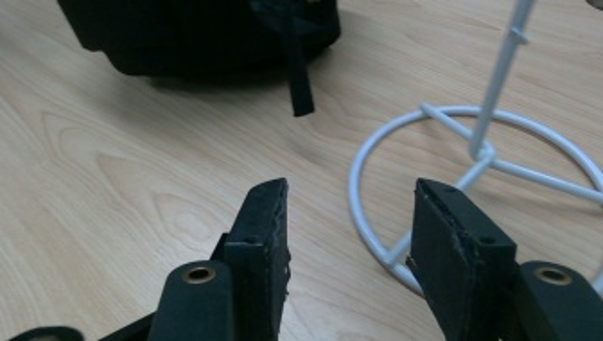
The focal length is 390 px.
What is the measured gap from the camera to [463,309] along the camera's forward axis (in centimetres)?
7.3

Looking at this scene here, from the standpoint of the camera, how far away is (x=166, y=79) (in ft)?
0.958

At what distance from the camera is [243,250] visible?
0.072m

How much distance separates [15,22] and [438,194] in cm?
43.3

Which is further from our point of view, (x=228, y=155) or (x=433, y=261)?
(x=228, y=155)

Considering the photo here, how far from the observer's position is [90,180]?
0.228 meters

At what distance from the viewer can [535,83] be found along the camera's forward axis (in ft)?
0.853

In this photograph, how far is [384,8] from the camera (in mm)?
346

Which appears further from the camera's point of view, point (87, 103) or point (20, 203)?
point (87, 103)

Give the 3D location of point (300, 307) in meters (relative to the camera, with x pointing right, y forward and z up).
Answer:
(0.000, 0.167, -0.060)

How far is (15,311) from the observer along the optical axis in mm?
176

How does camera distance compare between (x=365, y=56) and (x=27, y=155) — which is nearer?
(x=27, y=155)

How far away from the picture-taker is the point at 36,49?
336mm

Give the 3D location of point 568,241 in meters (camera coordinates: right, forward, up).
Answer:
(0.127, 0.178, -0.034)

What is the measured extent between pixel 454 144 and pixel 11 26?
0.399 meters

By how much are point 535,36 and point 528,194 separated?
0.548 ft

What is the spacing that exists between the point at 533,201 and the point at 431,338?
0.094 m

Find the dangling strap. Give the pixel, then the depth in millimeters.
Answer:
[297,69], 212 millimeters
